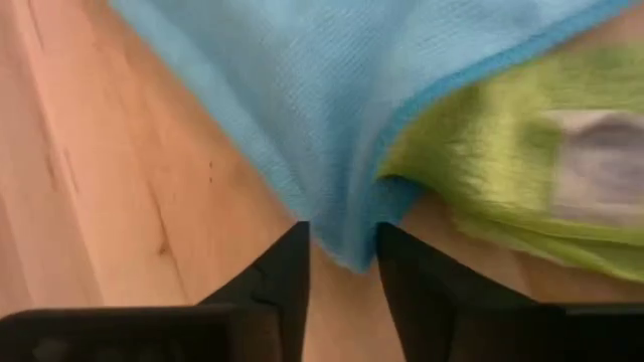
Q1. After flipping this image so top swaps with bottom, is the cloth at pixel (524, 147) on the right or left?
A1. right

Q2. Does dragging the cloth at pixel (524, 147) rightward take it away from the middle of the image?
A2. yes

